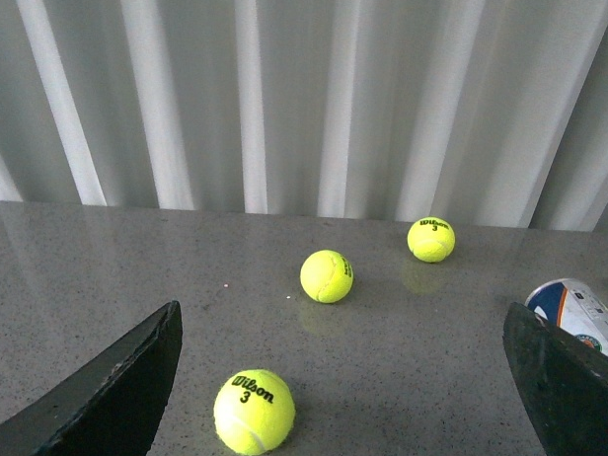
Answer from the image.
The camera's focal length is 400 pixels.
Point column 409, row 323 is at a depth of 19.4 inches.
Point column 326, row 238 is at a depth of 26.1 inches.
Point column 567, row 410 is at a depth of 3.1 inches.
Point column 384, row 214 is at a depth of 29.3 inches.
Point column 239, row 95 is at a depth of 24.4 inches.
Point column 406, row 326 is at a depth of 19.2 inches.
